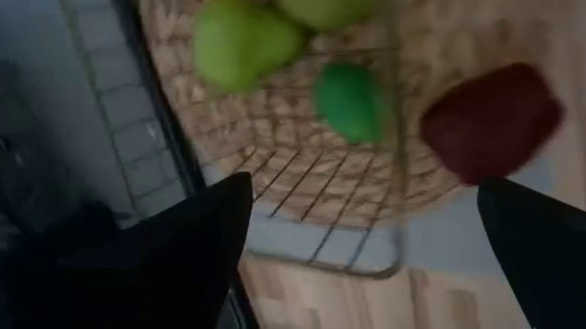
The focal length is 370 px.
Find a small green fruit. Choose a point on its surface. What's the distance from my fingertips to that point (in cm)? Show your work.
Where the fingertips would meet: pixel (373, 193), depth ~ 11.0 cm
Small green fruit: pixel (352, 101), depth ~ 26.1 cm
Forward = object depth - fingertip depth = 26.1 - 11.0 = 15.1 cm
Right of the fingertips ~ -0.1 cm
Down from the fingertips ~ -3.9 cm
Straight-line distance = sqrt(forward**2 + right**2 + down**2) = sqrt(15.1**2 + (-0.1)**2 + (-3.9)**2) = 15.6 cm
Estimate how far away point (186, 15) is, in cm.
35.8
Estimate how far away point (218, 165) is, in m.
0.41
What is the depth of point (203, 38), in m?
0.27
